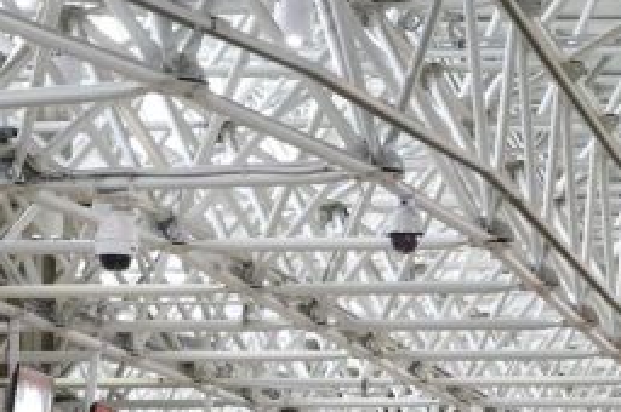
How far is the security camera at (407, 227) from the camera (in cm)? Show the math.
Opposite edges: (415, 206), (398, 253)
Actual size ~ 33.5 cm
Size in pixels = sqrt((415 - 398)**2 + (253 - 206)**2) = 50 px
Focal length ~ 2590 px
Depth = focal length * actual size / size in pixels = 2590 * 33.5 / 50 = 1735.3 cm
